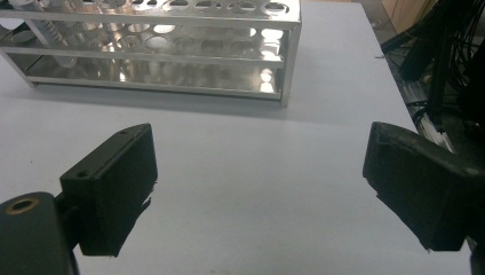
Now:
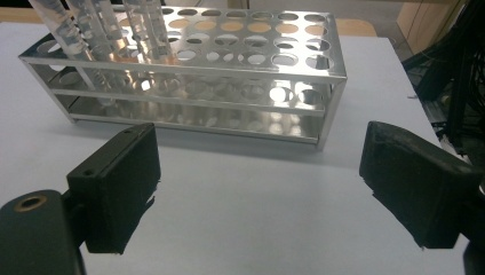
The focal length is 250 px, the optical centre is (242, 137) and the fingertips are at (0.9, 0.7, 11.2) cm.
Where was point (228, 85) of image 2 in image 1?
[189, 37]
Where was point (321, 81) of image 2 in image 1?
[279, 28]
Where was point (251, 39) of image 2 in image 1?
out of view
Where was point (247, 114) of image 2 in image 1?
[212, 69]
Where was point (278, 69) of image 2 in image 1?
[236, 16]
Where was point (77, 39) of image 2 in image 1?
out of view
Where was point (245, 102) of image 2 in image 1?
[208, 55]
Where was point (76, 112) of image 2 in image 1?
[34, 75]
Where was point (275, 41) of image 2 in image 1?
out of view
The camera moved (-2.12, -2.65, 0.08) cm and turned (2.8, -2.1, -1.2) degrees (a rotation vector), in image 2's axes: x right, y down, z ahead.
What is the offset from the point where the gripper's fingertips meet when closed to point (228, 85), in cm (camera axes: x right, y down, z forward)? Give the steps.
In image 1: (189, 37)
Lens distortion: small
Corrected for the turn = (189, 37) rotated by (-2.8, 2.1, 1.2) degrees = (201, 51)
Shift in y = 51 − 85 = -34 px
Pixels from centre = 51 − 137 = -86 px
Depth = (focal length × move down − pixels from centre × move ahead) ÷ shift = (250 × (-2.65) − (-86) × 0.08) ÷ (-34) = (-662.5 − (-6.88)) ÷ (-34) = -655.62 ÷ (-34) = 19.3 cm
Right of the camera = (x − centre x) × depth ÷ focal length = (228 − 242) × 19.3 ÷ 250 = -1.1 cm
Down from the camera = (y − centre y) × depth ÷ focal length = (85 − 137) × 19.3 ÷ 250 = -4.0 cm
From the fingertips = (right, down, depth) − fingertips = (-1.1, -4.0, 19.3) − (0.9, 0.7, 11.2) = (-2.0, -4.7, 8.1) cm
Would closing now pinch that exact spot? no
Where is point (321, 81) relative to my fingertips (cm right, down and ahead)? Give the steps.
In image 1: (279, 28)
Lens distortion: small
Corrected for the turn = (279, 28) rotated by (-2.8, 2.1, 1.2) degrees = (290, 43)
Shift in y = 43 − 81 = -38 px
Pixels from centre = 43 − 137 = -94 px
Depth = (focal length × move down − pixels from centre × move ahead) ÷ shift = (250 × (-2.65) − (-94) × 0.08) ÷ (-38) = (-662.5 − (-7.52)) ÷ (-38) = -654.98 ÷ (-38) = 17.2 cm
Right of the camera = (x − centre x) × depth ÷ focal length = (321 − 242) × 17.2 ÷ 250 = 5.4 cm
Down from the camera = (y − centre y) × depth ÷ focal length = (81 − 137) × 17.2 ÷ 250 = -3.9 cm
From the fingertips = (right, down, depth) − fingertips = (5.4, -3.9, 17.2) − (0.9, 0.7, 11.2) = (4.5, -4.6, 6.0) cm
Would closing now pinch that exact spot? no
